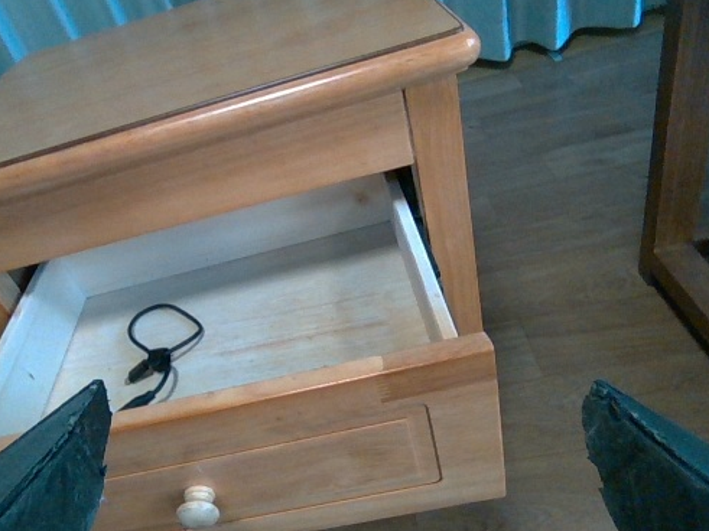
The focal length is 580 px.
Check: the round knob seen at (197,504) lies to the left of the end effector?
Yes

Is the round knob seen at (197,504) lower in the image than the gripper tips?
Yes.

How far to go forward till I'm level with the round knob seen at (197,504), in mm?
Still 142 millimetres.

